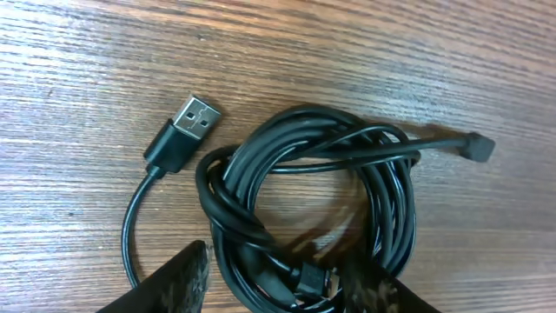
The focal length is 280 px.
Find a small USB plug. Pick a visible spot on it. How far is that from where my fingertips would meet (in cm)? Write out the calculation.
Where the fingertips would meet: at (275, 257), depth ≈ 9.5 cm
Small USB plug: at (176, 143), depth ≈ 10.1 cm
Ahead = object depth - fingertip depth = 10.1 - 9.5 = 0.6 cm
Right of the fingertips ≈ -3.6 cm
Down from the fingertips ≈ -3.9 cm
Total distance = √(ahead² + right² + down²) = √(0.6² + (-3.6)² + (-3.9)²) = 5.3 cm
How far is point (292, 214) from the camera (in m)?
0.132
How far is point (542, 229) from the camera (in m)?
0.178
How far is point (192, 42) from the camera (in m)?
0.101
